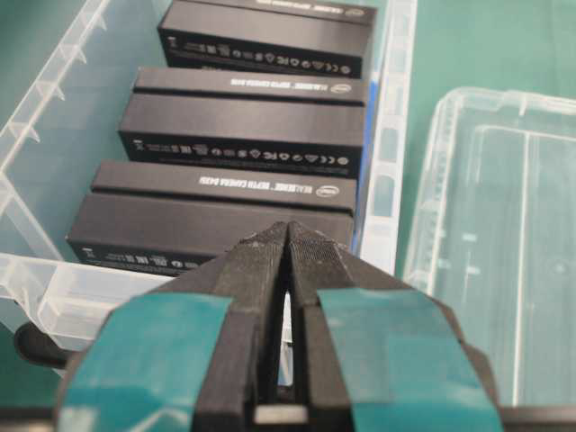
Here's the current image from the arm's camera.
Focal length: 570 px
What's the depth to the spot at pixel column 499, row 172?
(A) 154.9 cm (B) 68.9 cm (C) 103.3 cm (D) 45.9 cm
D

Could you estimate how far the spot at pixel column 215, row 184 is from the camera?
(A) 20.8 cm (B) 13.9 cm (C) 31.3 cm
C

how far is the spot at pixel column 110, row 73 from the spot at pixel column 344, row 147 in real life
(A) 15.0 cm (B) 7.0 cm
A

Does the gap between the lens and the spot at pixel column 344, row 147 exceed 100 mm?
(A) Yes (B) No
A

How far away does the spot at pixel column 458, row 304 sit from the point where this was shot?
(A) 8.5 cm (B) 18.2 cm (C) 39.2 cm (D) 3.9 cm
C

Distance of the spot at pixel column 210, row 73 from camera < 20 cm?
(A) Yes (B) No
B

